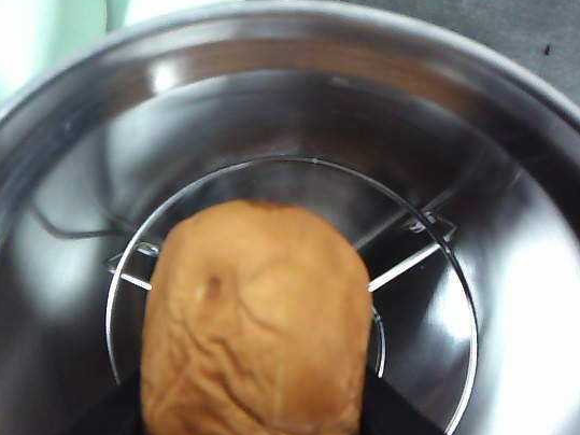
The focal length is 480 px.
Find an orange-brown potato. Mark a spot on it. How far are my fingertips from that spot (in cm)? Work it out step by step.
Where the fingertips would meet: pixel (249, 363), depth: about 12.3 cm
Orange-brown potato: pixel (256, 326), depth: about 8.2 cm
Ahead = object depth - fingertip depth = 8.2 - 12.3 = -4.1 cm
Right of the fingertips: about 0.1 cm
Down from the fingertips: about -1.6 cm
Straight-line distance = sqrt(ahead^2 + right^2 + down^2) = sqrt((-4.1)^2 + 0.1^2 + (-1.6)^2) = 4.4 cm
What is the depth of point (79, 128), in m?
0.115
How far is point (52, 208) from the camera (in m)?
0.136
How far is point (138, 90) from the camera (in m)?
0.123
